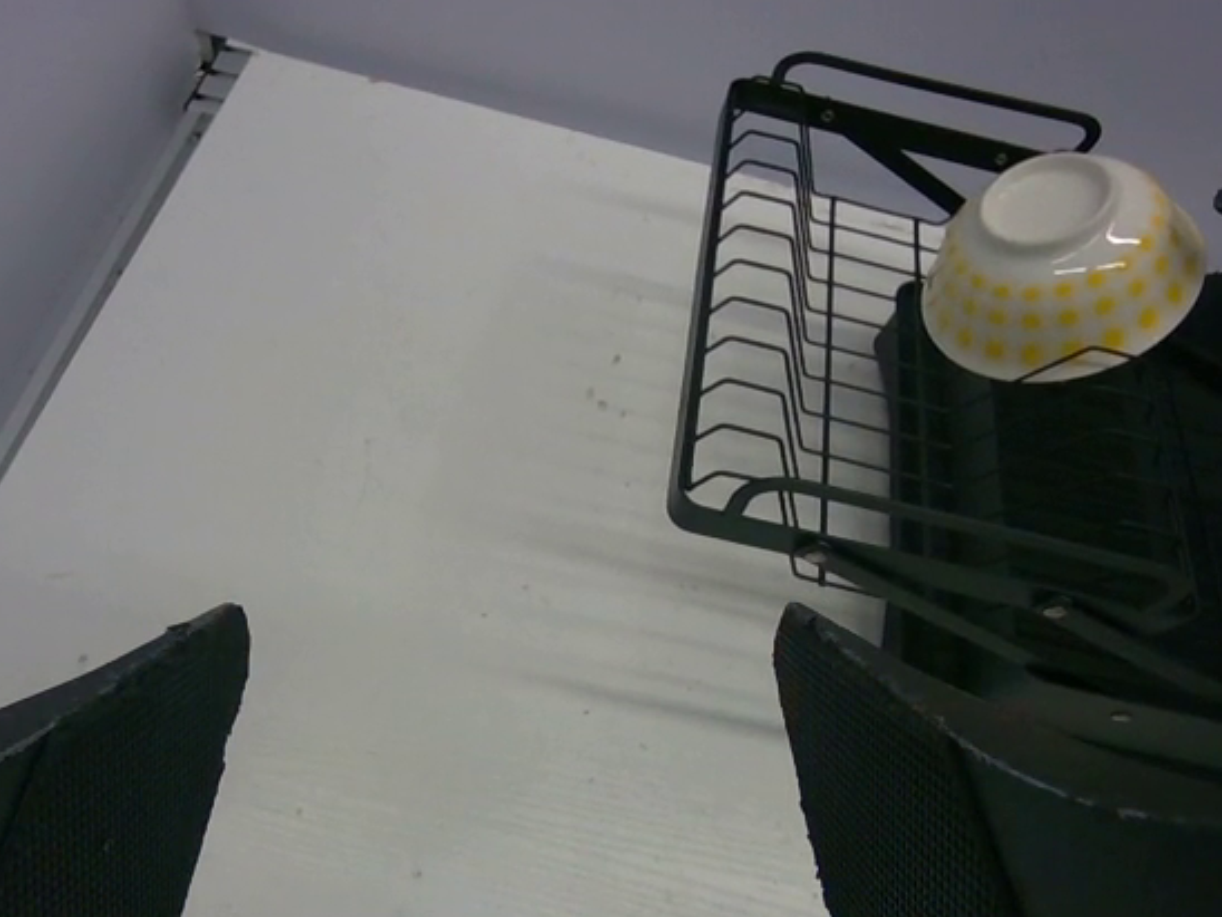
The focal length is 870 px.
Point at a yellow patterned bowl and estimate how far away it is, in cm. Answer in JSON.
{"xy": [1067, 268], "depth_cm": 37.3}
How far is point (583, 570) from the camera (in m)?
0.482
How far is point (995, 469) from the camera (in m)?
0.427
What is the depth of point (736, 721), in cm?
45.3
